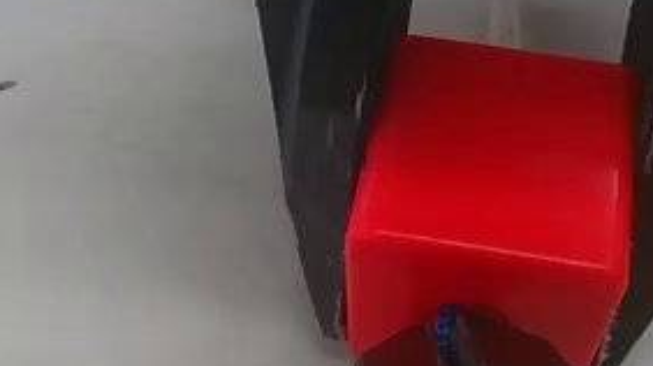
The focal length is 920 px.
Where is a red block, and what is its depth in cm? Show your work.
Pixel: (494, 179)
Edges: (358, 190), (630, 220)
Span in the image = sqrt((630 - 358)^2 + (220 - 190)^2) = 274 px
Real span ≈ 2.9 cm
Depth = focal length * real span / span in the image = 920 * 2.9 / 274 = 9.7 cm
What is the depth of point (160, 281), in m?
0.127
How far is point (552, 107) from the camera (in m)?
0.104
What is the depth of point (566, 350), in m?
0.102
